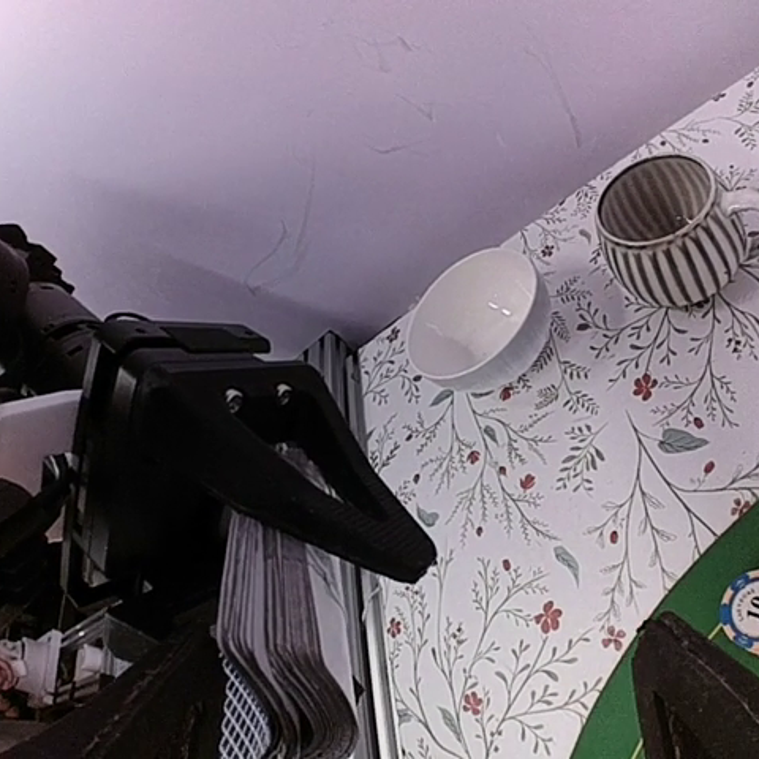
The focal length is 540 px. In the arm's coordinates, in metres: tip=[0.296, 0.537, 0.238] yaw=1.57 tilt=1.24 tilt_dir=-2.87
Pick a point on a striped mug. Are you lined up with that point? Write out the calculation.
Striped mug: pixel (674, 269)
Spot straight below the gripper: (692, 687)
Error right in the picture ≈ 0.069 m, after correcting for the viewing angle (in raw pixels, the point is left of the landing spot)
Error up in the picture ≈ 0.223 m
Picture right, in the arm's axes = (cos(yaw), sin(yaw)) = (cos(1.57), sin(1.57)) = (0.001, 1.000)
Picture up, in the arm's axes = (-sin(yaw), cos(yaw)) = (-1.000, 0.001)
Move = error right · picture right + error up · picture up = 0.069 · (0.001, 1.000) + 0.223 · (-1.000, 0.001) = (-0.223, 0.069) m
Target = tip + move = (0.296, 0.537) + (-0.223, 0.069) = (0.073, 0.606) m
Length of the move = √((-0.223)² + 0.069²) = 0.233 m
Lined up (within 0.02 m)? 0.233 ≥ 0.02, so no
